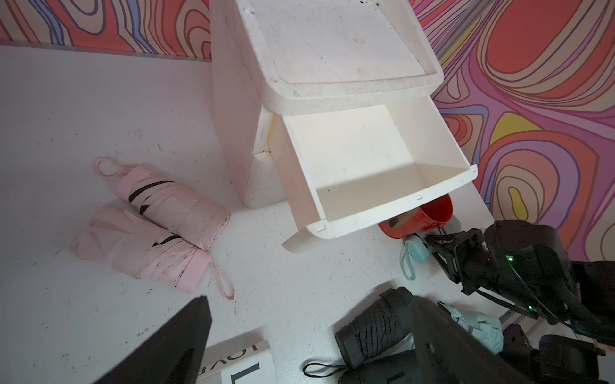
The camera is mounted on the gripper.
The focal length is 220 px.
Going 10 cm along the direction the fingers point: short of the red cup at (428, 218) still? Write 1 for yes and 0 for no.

1

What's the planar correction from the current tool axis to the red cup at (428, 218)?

right: 21.8 cm / down: 13.4 cm

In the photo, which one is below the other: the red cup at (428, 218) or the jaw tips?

the jaw tips

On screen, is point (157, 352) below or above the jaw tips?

below

